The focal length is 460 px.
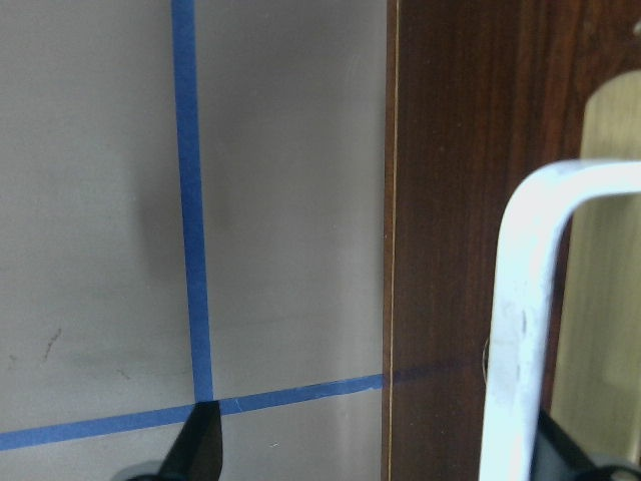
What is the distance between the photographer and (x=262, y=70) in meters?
0.233

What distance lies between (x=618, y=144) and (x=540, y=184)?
21mm

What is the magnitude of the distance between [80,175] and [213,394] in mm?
136

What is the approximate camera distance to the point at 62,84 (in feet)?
0.680

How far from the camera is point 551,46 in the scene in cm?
14.6

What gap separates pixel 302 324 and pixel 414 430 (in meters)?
0.087

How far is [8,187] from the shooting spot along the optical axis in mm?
210

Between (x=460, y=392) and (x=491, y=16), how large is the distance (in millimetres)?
159

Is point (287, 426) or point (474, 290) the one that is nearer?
point (474, 290)

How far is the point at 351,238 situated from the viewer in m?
0.269

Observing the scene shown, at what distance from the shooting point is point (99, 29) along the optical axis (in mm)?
207

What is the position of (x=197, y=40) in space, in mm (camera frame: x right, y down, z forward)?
(-59, -96, 220)

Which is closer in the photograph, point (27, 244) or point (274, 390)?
point (27, 244)

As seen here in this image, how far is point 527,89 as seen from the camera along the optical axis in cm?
15.7

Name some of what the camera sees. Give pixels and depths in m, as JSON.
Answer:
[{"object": "pale metal handle", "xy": [521, 332], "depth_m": 0.128}]

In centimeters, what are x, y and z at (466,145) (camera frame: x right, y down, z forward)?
(5.9, -4.0, 19.2)

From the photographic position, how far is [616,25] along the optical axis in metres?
0.124
